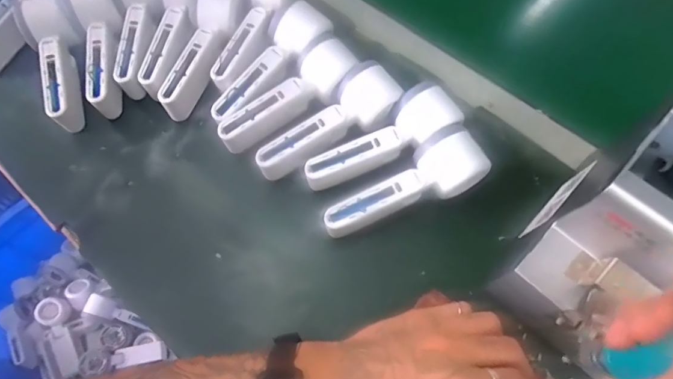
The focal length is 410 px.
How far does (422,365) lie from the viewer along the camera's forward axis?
0.905ft

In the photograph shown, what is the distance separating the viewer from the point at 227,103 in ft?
1.38

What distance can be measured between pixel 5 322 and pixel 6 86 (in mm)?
574

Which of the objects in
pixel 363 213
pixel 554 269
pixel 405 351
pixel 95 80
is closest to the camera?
pixel 405 351

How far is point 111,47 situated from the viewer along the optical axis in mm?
436

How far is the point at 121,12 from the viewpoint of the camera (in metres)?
0.45

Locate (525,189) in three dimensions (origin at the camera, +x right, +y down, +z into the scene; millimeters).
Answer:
(200, 1, 445)

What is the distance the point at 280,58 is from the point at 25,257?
28.62 inches

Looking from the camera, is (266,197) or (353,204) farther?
(266,197)

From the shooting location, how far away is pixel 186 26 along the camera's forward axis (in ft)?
1.47

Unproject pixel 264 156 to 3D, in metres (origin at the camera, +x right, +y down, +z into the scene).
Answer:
(-0.072, -0.033, 0.405)

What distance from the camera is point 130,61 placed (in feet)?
1.42

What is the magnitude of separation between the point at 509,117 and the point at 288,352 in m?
0.35

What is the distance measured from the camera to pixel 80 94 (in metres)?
0.44

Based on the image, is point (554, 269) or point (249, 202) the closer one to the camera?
point (554, 269)

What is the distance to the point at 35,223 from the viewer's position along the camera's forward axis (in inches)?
30.31

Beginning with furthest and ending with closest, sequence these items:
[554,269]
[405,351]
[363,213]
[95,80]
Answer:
1. [95,80]
2. [363,213]
3. [554,269]
4. [405,351]

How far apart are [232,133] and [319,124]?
88mm

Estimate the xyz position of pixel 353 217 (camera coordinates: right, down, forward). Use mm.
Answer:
(15, 27, 381)

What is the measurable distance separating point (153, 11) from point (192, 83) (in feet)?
0.34

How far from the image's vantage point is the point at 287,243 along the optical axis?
405 mm

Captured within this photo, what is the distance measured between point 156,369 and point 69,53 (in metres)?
0.36

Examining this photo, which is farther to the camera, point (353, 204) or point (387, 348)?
point (353, 204)
